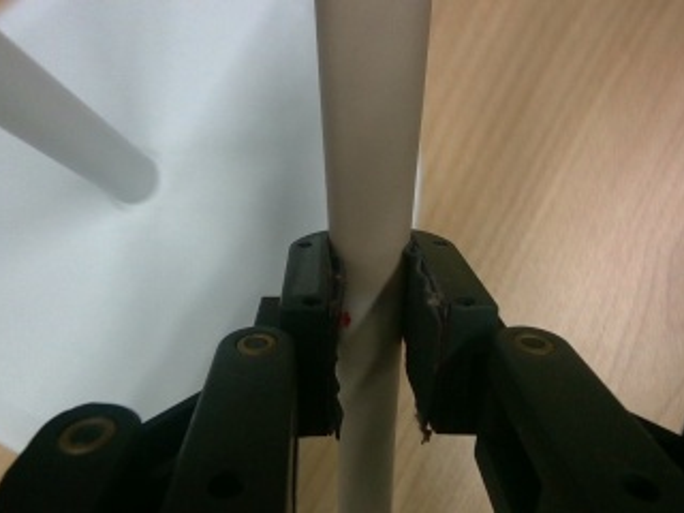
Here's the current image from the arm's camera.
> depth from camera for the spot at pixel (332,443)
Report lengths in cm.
15.7 cm
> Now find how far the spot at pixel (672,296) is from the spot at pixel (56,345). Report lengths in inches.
8.4 in
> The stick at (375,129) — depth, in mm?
75 mm
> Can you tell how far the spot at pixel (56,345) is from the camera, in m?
0.164 m
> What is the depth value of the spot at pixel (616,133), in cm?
16.5 cm
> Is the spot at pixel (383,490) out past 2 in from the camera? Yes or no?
yes
